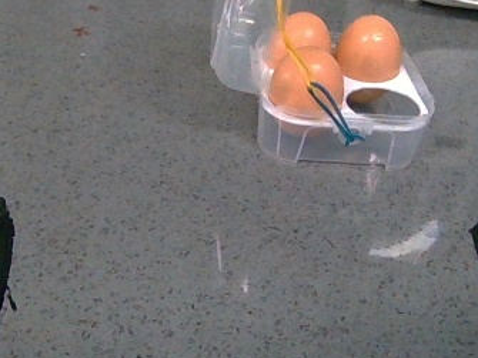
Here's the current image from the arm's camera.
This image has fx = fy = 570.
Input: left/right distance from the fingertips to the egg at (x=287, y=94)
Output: right: 44 mm
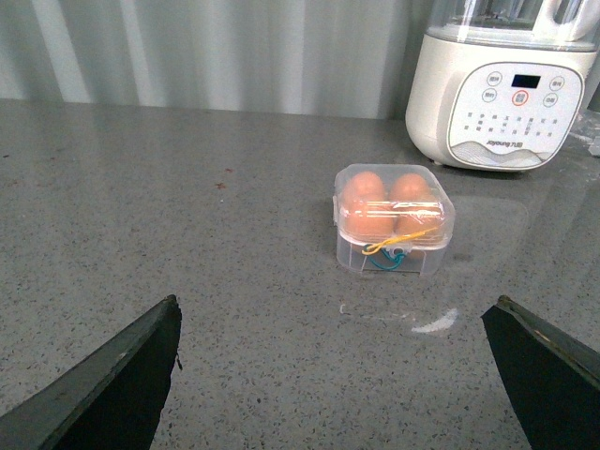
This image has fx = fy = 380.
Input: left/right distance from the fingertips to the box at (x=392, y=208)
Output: right: 68 mm
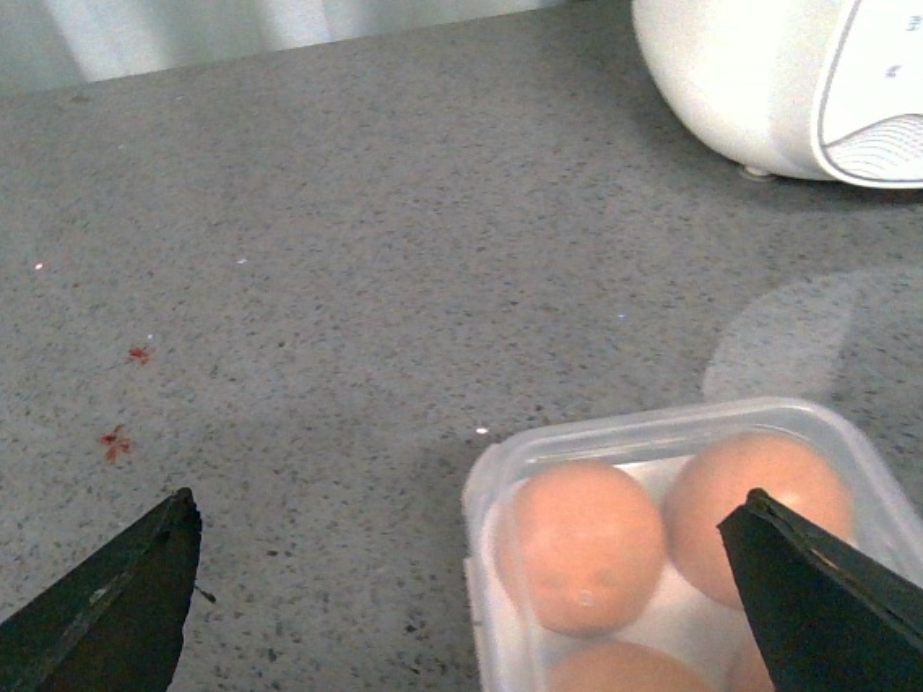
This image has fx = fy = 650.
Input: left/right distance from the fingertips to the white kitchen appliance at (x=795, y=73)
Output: right: 141 mm
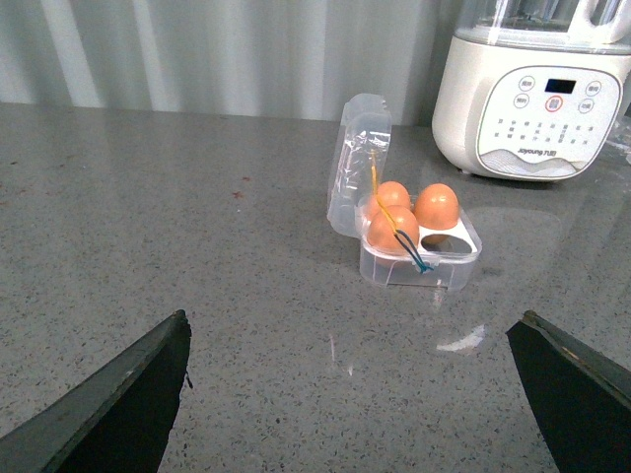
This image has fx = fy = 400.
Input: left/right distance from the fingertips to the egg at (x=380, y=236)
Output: right: 44 mm
